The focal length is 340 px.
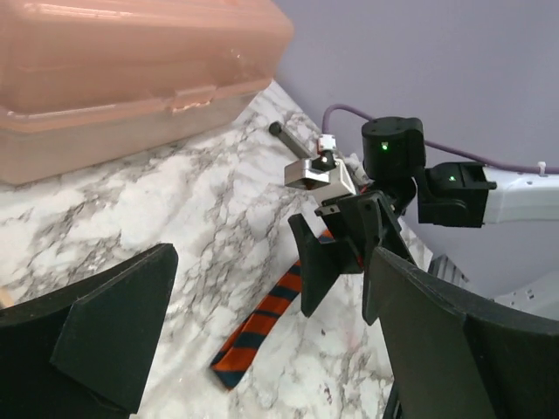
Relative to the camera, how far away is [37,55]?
0.851ft

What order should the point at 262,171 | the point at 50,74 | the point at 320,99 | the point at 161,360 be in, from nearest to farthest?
the point at 50,74 → the point at 161,360 → the point at 262,171 → the point at 320,99

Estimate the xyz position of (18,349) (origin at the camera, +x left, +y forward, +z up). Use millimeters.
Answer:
(49, 63, -25)

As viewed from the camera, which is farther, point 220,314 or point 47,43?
point 220,314

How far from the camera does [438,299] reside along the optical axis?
0.087 m

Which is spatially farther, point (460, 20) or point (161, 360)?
point (460, 20)

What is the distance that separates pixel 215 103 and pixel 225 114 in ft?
0.254

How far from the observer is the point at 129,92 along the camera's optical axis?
359 millimetres

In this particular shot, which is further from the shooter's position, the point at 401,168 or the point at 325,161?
the point at 401,168

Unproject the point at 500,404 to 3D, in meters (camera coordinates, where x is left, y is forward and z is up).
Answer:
(-0.041, 0.063, -0.036)

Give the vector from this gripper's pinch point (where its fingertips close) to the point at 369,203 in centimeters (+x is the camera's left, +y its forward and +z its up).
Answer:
(-9.1, 18.5, 2.8)

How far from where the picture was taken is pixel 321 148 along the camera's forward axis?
0.372 m

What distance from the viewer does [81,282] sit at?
0.099m

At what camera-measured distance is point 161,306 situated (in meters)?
0.135

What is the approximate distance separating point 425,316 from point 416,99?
0.760m

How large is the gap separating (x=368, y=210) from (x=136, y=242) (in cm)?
27.4

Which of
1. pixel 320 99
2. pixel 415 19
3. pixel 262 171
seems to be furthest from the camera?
pixel 320 99

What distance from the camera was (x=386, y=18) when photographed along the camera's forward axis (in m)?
0.711

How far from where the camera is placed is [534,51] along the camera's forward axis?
2.025 ft

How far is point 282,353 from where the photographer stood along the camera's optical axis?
0.444m

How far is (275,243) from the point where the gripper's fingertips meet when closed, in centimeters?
40.1

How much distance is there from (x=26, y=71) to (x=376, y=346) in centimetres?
56.1

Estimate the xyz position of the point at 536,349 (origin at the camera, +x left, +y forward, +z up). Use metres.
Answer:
(-0.038, 0.051, -0.021)

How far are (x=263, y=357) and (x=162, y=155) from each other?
0.321 m

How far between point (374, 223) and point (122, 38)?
0.287 m

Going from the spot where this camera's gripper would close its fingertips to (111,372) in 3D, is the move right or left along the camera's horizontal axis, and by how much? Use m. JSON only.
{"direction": "left", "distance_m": 0.042}

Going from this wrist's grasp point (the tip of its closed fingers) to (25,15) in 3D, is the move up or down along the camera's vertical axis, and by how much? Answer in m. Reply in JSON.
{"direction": "up", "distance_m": 0.159}
